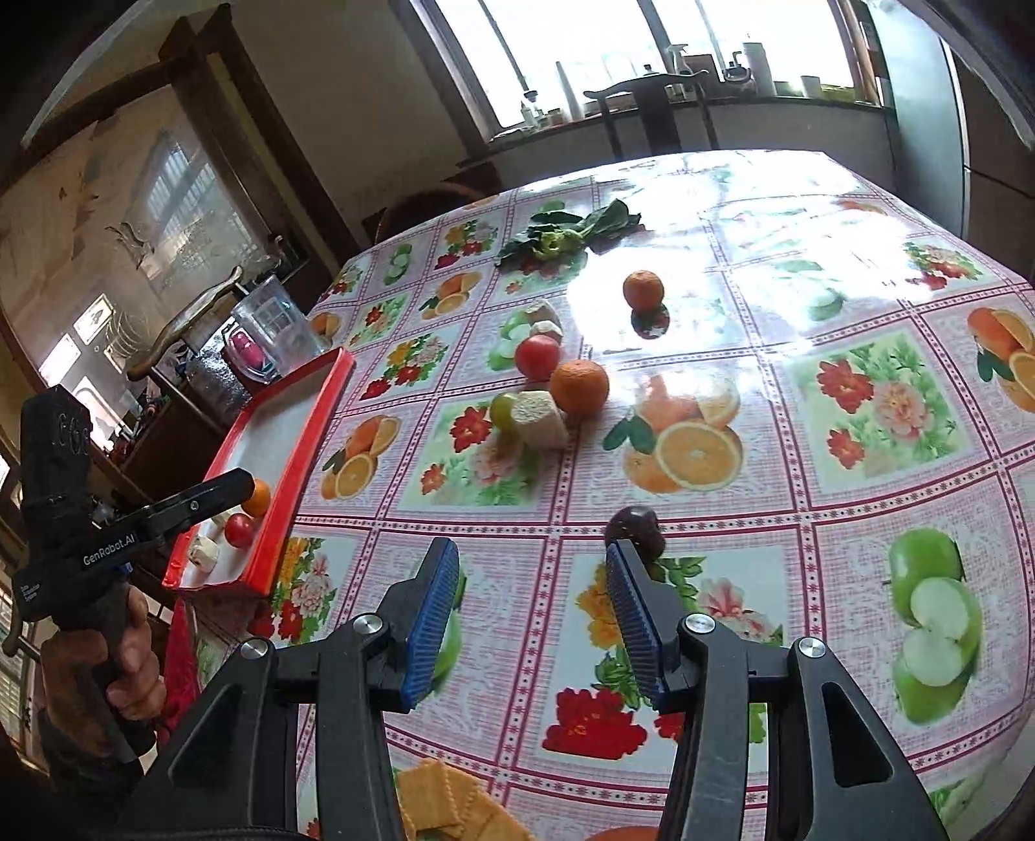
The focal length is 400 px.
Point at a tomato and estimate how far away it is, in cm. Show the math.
Pixel: (537, 354)
Opposite edges: (524, 374), (550, 337)
Apparent size = sqrt((550 - 524)^2 + (374 - 337)^2) = 45 px
Physical size ≈ 3.2 cm
Distance = focal length * physical size / apparent size = 400 * 3.2 / 45 = 28.4 cm
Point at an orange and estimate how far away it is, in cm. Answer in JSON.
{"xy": [702, 457], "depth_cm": 19.5}
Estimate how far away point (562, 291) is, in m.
0.363
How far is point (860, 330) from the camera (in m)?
0.184
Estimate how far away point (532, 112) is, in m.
1.239
